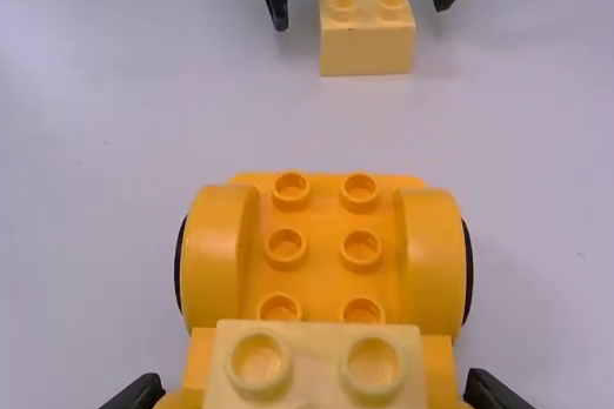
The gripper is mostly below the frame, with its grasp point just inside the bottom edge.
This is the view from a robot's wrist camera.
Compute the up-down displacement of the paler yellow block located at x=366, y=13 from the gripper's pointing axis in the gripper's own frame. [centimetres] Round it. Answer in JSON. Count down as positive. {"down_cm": -7}
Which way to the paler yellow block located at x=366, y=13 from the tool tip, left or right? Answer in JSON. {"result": "right"}
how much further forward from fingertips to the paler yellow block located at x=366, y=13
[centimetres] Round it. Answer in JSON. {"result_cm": 10}
